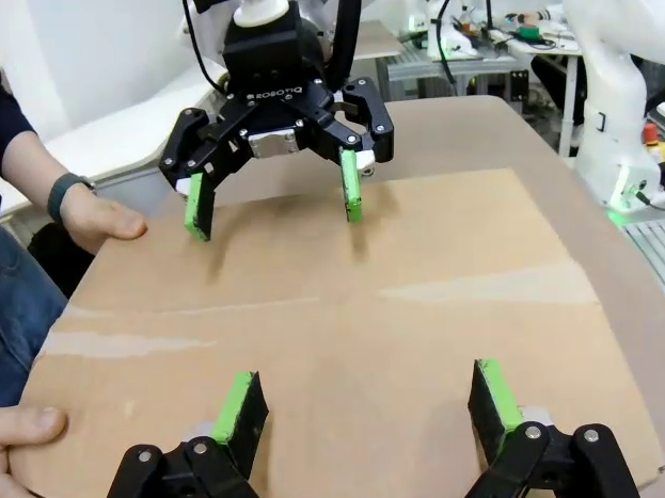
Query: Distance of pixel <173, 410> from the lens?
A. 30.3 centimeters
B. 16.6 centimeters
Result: B. 16.6 centimeters
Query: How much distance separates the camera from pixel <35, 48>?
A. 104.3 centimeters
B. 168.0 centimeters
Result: A. 104.3 centimeters
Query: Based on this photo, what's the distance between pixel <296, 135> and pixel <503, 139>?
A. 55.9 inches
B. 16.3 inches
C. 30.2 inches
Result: B. 16.3 inches
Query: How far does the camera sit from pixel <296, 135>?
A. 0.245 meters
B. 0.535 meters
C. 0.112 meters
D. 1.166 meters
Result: A. 0.245 meters
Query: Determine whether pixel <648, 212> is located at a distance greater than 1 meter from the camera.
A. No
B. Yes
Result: A. No
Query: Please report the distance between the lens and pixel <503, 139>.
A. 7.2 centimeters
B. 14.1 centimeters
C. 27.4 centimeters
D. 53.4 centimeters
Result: D. 53.4 centimeters
